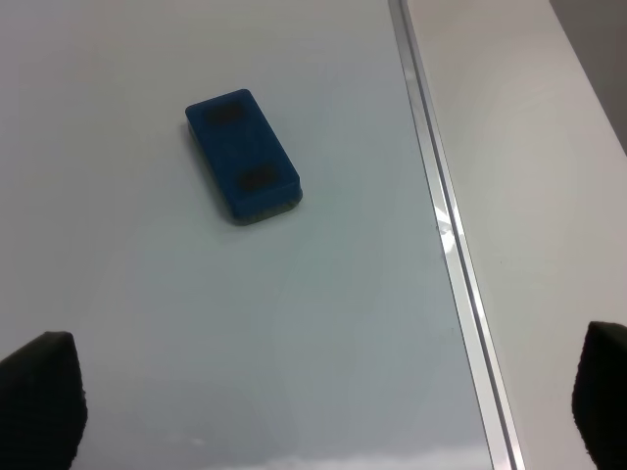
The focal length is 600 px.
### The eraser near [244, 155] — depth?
43.3 cm.

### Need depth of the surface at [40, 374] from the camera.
9.9 cm.

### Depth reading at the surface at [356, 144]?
48.6 cm.

